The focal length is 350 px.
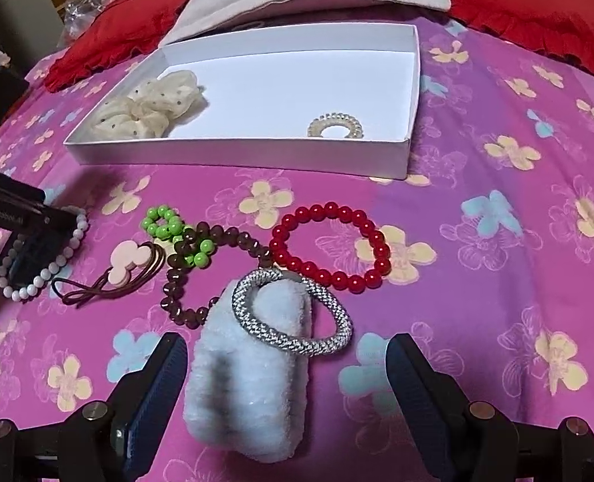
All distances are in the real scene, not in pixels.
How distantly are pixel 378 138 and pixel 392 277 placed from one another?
118 mm

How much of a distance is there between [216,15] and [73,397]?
1.648 ft

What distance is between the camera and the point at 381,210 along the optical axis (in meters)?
0.214

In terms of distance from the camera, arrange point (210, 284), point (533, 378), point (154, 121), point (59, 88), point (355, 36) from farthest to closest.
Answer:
1. point (59, 88)
2. point (355, 36)
3. point (154, 121)
4. point (210, 284)
5. point (533, 378)

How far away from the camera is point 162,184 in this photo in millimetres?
272

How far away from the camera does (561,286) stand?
159mm

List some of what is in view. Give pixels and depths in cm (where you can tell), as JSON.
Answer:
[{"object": "green bead ring", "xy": [169, 227]}, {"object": "red bead bracelet", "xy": [329, 244]}, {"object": "pink hair tie", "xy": [129, 261]}, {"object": "silver bracelet", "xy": [294, 318]}, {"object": "clear coil tie", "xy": [335, 127]}, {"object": "cream scrunchie", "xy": [151, 107], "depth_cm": 28.8}]

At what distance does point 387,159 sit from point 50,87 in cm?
71.9

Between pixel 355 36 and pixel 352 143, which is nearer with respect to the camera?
pixel 352 143

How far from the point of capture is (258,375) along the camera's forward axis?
0.429 feet

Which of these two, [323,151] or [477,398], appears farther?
[323,151]

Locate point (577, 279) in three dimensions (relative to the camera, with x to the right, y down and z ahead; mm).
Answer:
(165, 21, 158)

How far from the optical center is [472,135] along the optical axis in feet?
0.783

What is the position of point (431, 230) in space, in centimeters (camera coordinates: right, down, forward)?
(8.0, -0.7, 19.9)

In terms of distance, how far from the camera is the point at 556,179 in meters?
0.201

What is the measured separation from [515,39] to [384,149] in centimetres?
31.4

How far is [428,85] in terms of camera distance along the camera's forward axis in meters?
0.277

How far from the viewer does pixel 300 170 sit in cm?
24.8
